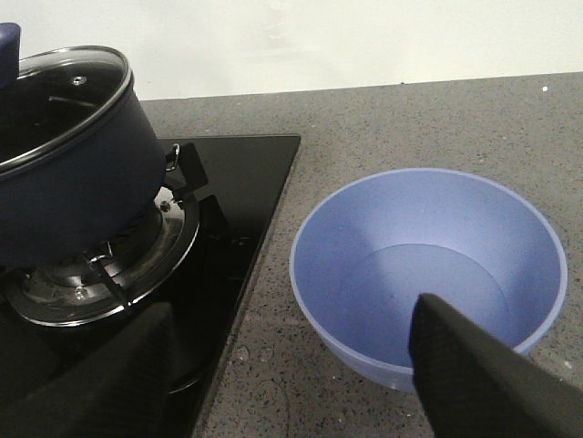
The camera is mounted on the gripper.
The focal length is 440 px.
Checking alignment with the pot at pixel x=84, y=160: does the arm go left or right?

Left

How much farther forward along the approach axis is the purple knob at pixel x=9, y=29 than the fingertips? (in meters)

0.22 m

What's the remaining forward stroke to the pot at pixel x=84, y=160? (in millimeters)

180 mm

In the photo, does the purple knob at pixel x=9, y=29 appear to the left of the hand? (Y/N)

Y

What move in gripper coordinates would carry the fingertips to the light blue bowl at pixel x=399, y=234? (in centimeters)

Right 8 cm, down 6 cm, forward 20 cm

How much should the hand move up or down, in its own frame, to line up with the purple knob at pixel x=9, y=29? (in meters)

Up 0.08 m

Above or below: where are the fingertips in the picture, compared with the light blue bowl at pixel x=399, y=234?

Below

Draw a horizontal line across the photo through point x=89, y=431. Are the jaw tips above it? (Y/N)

Y

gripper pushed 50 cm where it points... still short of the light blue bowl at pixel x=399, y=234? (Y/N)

N

